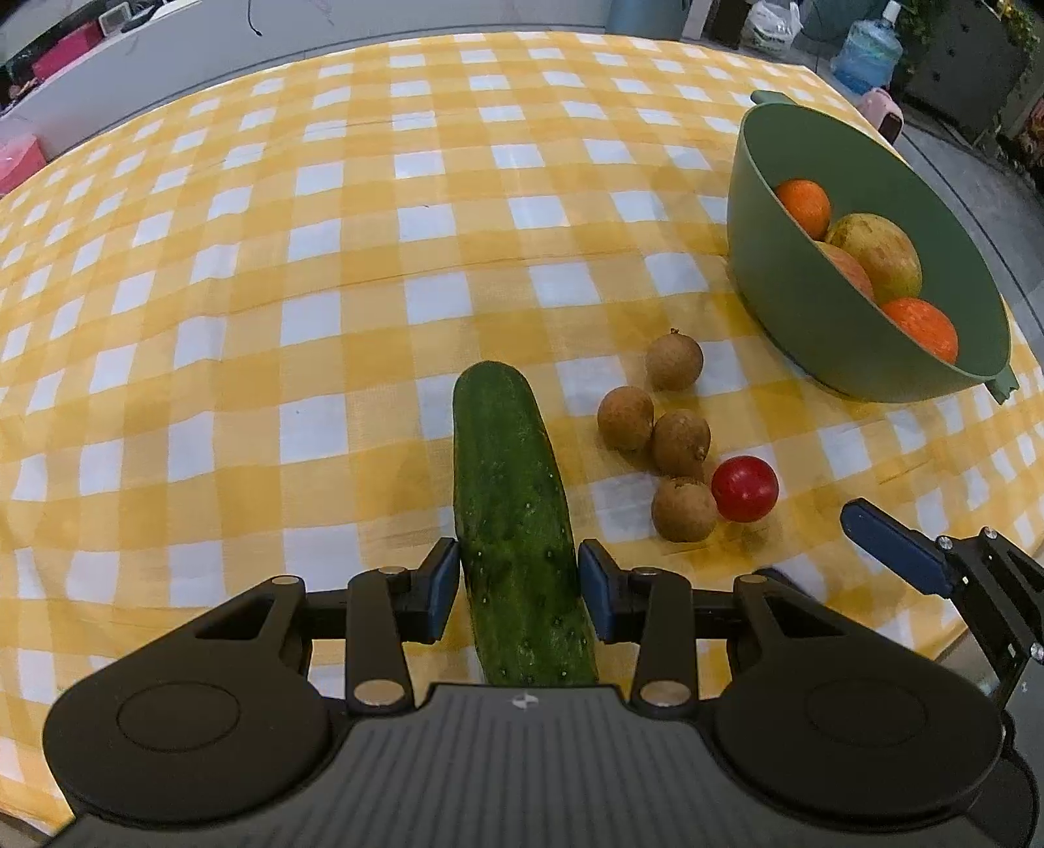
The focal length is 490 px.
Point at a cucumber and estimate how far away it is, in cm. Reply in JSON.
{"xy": [530, 625], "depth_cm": 13.1}
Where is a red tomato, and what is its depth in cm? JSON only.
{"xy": [744, 487], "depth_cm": 18.1}
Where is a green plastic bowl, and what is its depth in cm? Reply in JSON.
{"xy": [813, 313], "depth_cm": 18.1}
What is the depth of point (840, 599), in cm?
18.7
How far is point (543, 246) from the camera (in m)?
0.243
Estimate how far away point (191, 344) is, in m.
0.202
